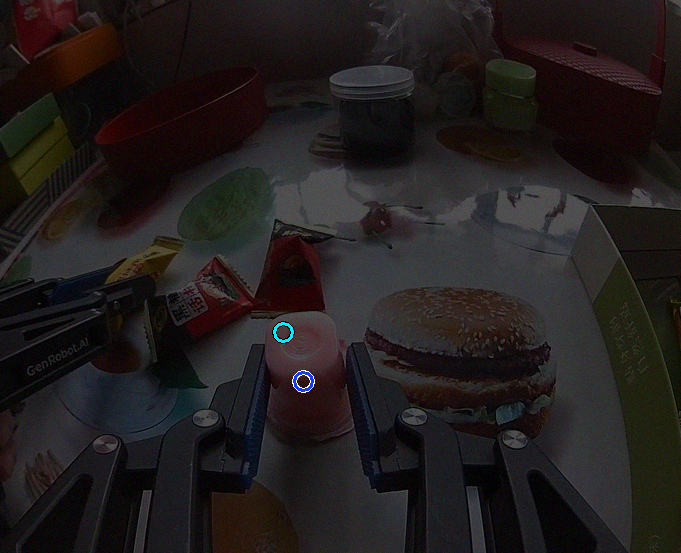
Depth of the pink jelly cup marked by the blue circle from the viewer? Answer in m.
Approx. 0.103 m.
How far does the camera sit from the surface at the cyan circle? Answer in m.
Approx. 0.111 m.
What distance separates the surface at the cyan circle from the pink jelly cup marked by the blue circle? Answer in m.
Approx. 0.018 m.
